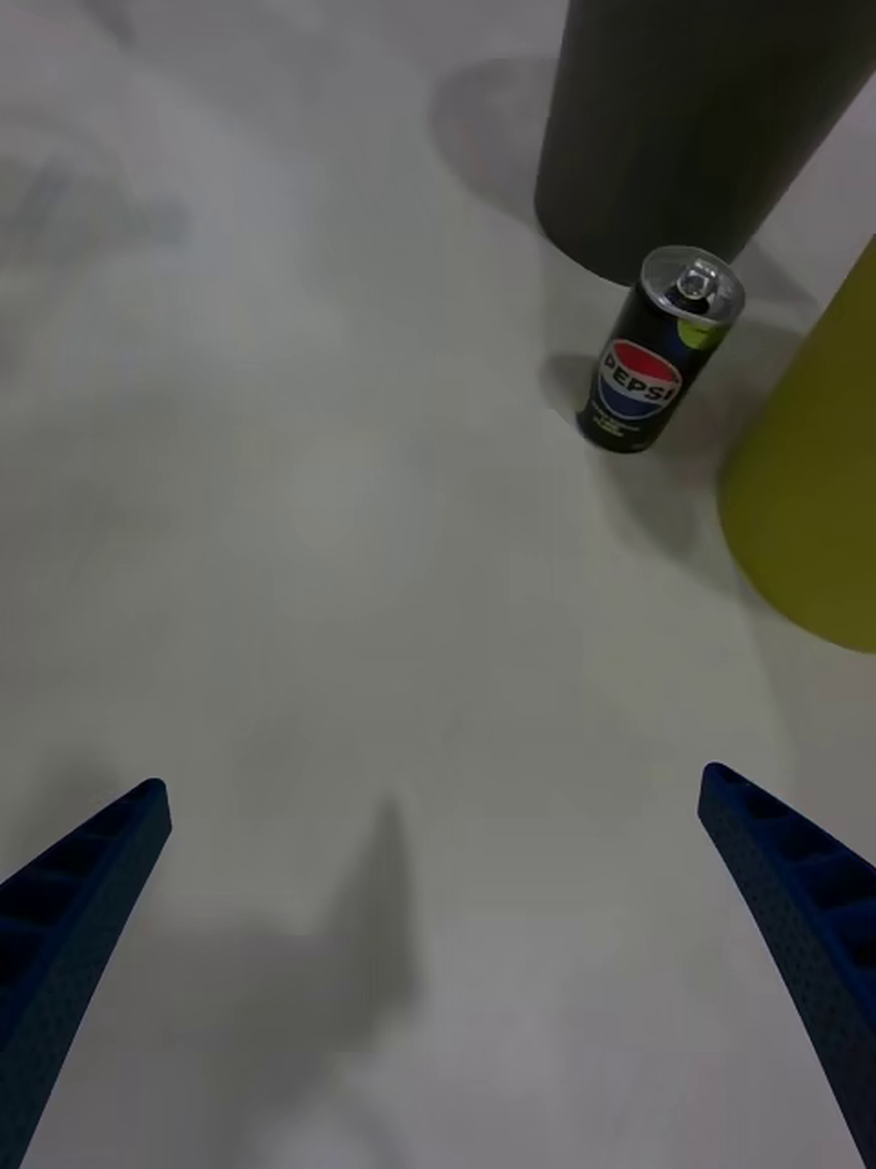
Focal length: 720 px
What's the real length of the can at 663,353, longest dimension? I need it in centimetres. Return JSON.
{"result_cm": 11.2}
